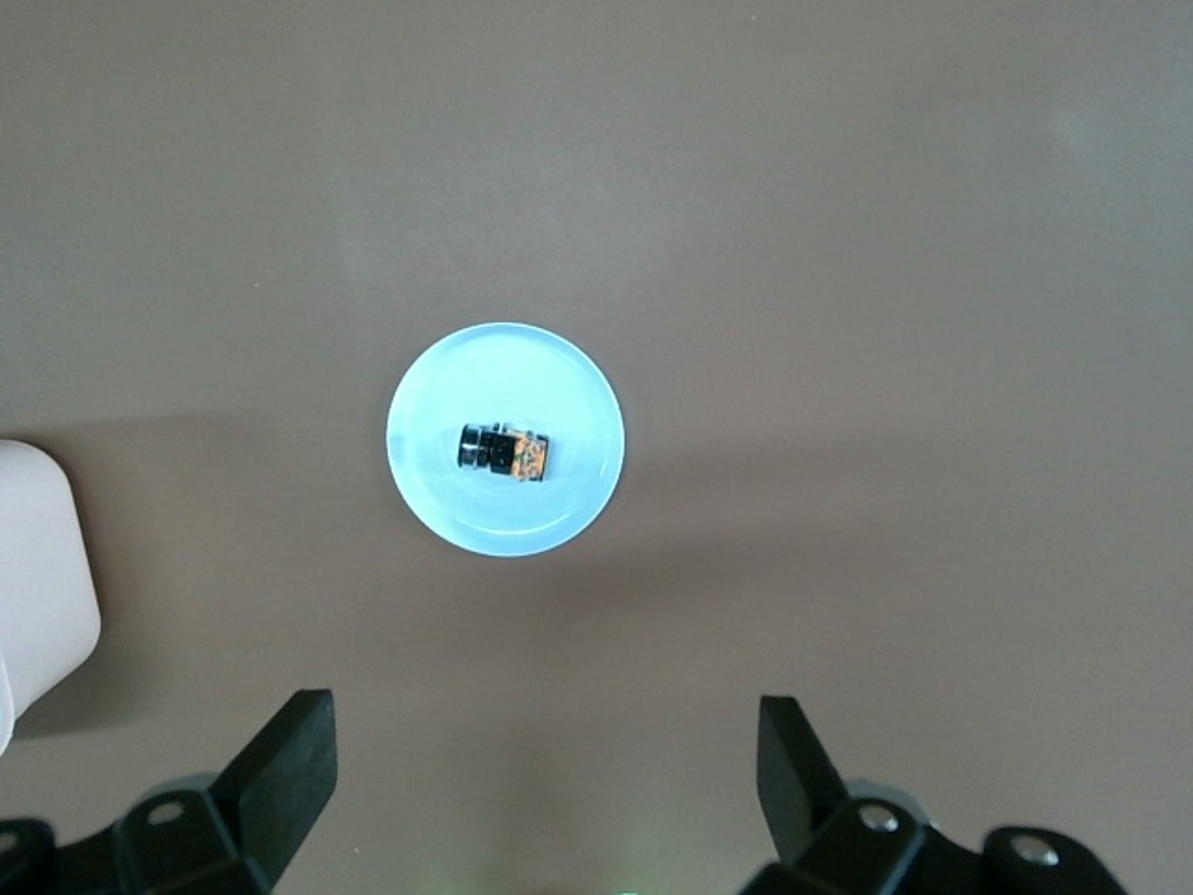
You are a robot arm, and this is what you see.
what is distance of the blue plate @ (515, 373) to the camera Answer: approximately 56.5 cm
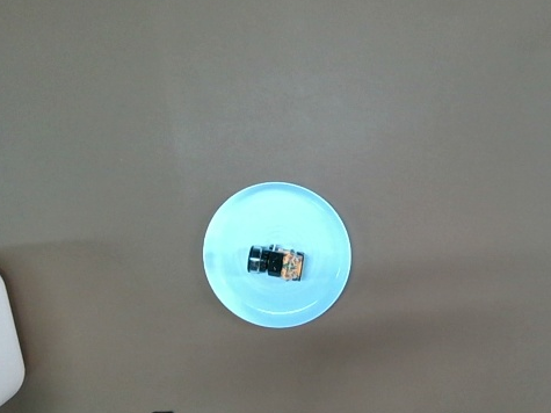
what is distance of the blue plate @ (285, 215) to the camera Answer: approximately 56.5 cm
